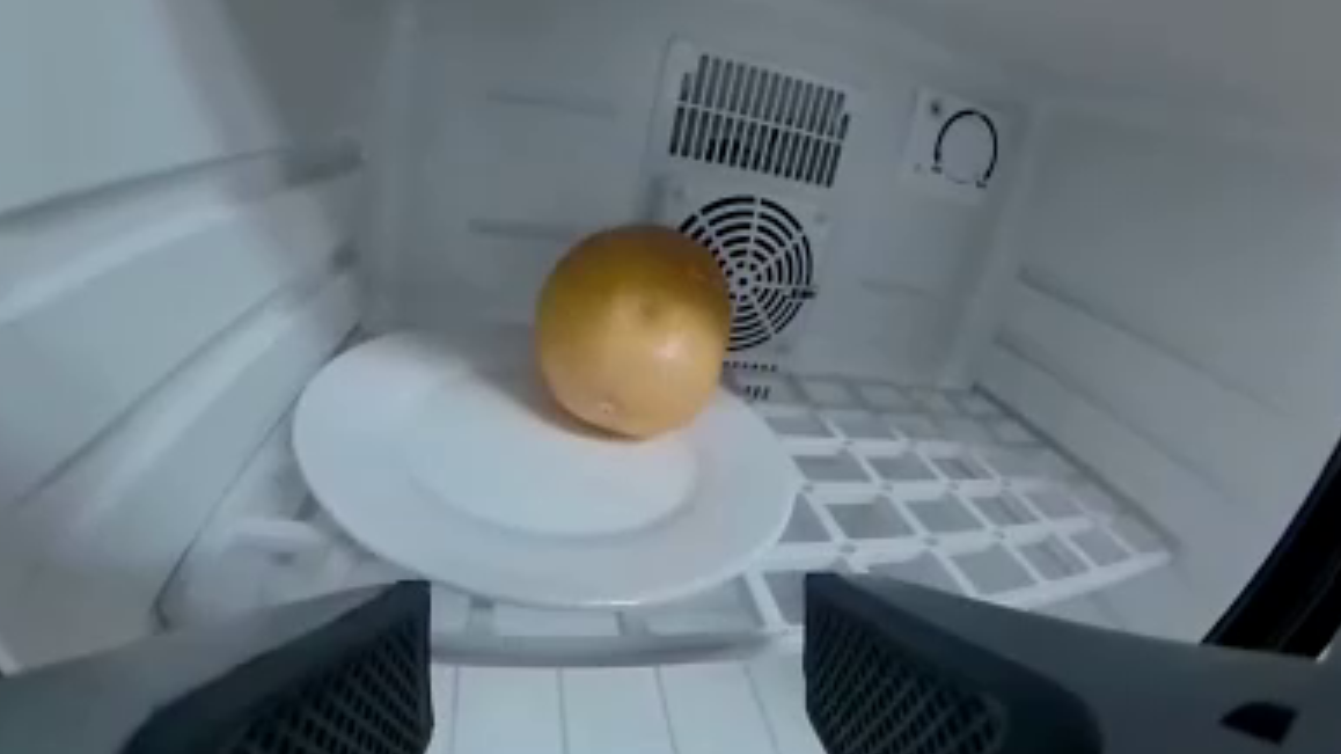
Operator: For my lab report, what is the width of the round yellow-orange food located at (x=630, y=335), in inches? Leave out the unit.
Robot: 2.4
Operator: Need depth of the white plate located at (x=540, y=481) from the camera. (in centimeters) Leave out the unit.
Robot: 14.9
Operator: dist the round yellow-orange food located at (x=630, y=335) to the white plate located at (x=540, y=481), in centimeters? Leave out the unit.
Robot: 5.1
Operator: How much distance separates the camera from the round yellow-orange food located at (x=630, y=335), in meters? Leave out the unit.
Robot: 0.155
